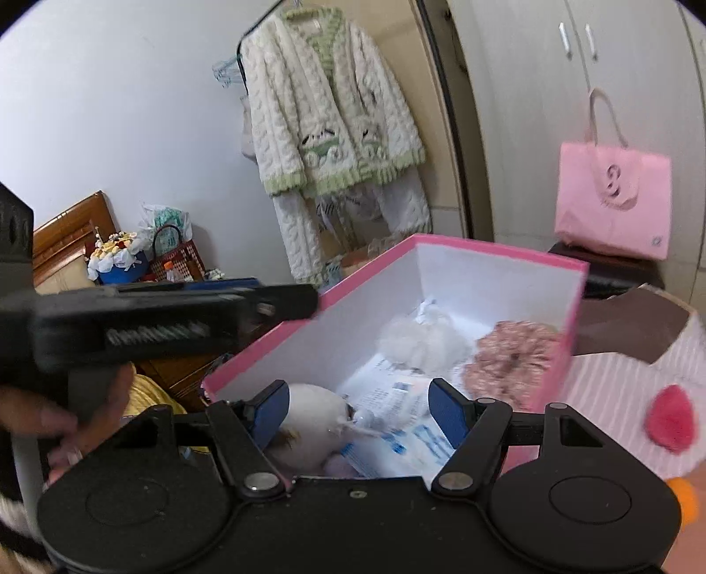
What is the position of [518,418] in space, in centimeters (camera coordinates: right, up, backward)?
(5.1, -3.3, -9.2)

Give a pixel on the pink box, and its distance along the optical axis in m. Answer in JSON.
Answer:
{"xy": [486, 254], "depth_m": 0.316}

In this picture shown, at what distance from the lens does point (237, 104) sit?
3.907 ft

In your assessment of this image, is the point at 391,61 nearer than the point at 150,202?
Yes

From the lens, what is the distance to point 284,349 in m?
0.28

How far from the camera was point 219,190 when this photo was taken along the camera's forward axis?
128.9 cm

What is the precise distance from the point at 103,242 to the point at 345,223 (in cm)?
109.1

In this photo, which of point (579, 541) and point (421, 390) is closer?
point (579, 541)

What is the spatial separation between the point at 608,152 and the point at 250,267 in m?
1.46

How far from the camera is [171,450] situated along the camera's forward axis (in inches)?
2.44

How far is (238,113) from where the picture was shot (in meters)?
1.21

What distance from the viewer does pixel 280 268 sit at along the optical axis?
1.59 metres

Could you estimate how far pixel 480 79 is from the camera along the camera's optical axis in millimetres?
713

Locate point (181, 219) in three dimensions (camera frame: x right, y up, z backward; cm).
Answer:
(-69.9, 37.3, -114.5)

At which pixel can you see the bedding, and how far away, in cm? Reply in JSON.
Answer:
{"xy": [618, 384], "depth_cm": 24.4}

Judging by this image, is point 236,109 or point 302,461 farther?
point 236,109

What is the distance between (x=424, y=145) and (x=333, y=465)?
44.68 inches

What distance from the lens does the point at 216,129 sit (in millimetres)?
1178

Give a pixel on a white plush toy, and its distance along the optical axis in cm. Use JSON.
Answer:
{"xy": [309, 424], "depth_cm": 22.5}

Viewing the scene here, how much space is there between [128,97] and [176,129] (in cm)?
28.3
